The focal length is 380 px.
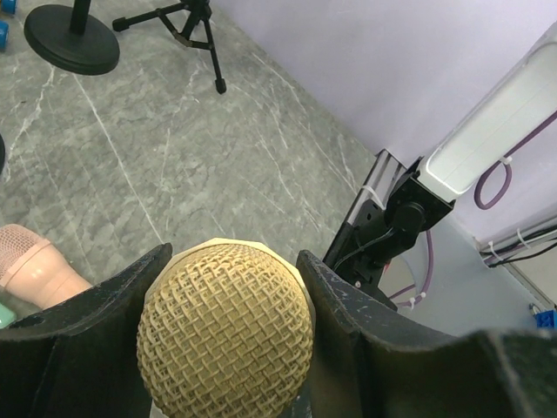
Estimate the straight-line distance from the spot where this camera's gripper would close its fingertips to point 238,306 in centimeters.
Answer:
5.8

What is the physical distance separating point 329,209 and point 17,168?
40.4 cm

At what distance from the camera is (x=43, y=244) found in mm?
274

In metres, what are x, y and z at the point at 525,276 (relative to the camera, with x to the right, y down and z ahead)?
(0.545, 0.150, 0.867)

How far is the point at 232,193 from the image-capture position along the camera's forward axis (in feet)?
1.569

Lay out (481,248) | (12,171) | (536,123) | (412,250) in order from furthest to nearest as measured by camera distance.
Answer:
(481,248)
(412,250)
(536,123)
(12,171)

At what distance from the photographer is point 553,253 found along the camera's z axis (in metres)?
0.841

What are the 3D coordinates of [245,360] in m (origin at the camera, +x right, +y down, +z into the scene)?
(-0.008, 0.036, 0.090)

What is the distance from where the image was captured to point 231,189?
48.1 centimetres

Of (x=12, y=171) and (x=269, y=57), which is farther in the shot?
(x=269, y=57)

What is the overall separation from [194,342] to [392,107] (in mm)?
725

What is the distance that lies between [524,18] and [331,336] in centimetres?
68.8

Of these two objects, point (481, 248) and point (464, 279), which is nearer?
point (464, 279)

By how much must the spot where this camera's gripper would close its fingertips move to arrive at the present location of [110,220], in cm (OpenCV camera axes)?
(-15.0, -0.7, 21.4)

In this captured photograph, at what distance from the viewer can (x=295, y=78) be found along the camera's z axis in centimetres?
78.1

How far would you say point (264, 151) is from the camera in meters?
0.561

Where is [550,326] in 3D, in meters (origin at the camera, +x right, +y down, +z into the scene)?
(0.496, 0.214, 0.718)

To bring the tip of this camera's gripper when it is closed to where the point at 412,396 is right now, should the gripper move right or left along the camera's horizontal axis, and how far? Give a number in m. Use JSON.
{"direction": "right", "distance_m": 0.036}

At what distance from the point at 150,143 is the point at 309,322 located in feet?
1.305

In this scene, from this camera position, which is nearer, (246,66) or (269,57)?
(246,66)

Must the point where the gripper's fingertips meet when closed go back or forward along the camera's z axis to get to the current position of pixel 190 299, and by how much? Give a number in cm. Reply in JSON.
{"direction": "back", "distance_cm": 5.9}

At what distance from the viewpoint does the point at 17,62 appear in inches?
15.55

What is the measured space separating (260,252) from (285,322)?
20 mm

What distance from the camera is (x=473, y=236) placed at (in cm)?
79.9

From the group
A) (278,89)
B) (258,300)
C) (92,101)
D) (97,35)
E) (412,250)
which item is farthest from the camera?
(278,89)

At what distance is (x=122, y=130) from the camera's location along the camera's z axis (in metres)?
0.429

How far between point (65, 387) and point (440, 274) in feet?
2.209
